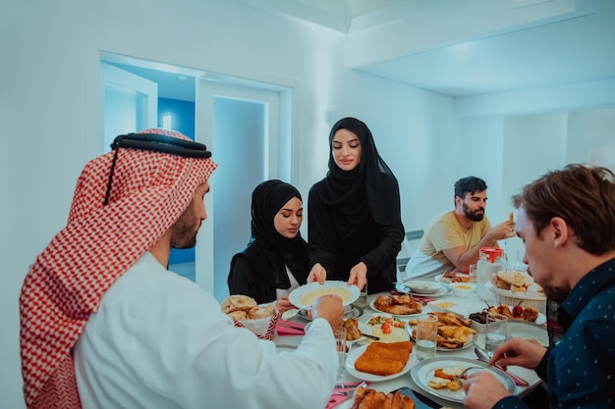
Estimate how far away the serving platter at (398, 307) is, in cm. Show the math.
Edge pixels: (369, 303), (427, 306)
Actual span ≈ 26.8 cm
Span in pixels = √((427 - 369)² + (306 - 303)²) = 58 px
Focal length ≈ 410 px
Distance from the camera = focal length · actual span / span in pixels = 410 · 26.8 / 58 = 189.4 cm
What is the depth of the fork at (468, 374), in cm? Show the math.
Edge pixels: (457, 382), (481, 366)
Actual span ≈ 9.2 cm
Span in pixels = √((481 - 457)² + (382 - 366)²) = 29 px
Distance from the camera = focal length · actual span / span in pixels = 410 · 9.2 / 29 = 130.1 cm
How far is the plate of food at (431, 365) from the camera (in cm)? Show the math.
Edge pixels: (412, 380), (512, 380)
Actual span ≈ 31.9 cm
Span in pixels = 512 - 412 = 100 px
Distance from the camera = focal length · actual span / span in pixels = 410 · 31.9 / 100 = 130.8 cm
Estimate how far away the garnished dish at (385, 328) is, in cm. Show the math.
Edge pixels: (366, 325), (405, 325)
Actual span ≈ 15.7 cm
Span in pixels = 405 - 366 = 39 px
Distance from the camera = focal length · actual span / span in pixels = 410 · 15.7 / 39 = 165.1 cm
